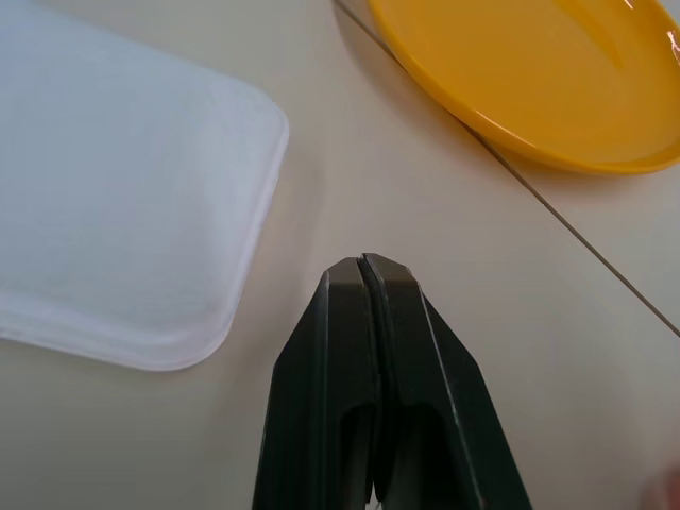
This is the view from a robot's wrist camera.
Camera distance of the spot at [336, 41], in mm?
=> 181
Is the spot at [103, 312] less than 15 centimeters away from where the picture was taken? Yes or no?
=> yes
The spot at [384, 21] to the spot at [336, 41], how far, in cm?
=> 2
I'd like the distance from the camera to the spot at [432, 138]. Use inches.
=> 7
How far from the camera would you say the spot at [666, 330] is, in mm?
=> 176
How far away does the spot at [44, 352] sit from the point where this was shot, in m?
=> 0.09
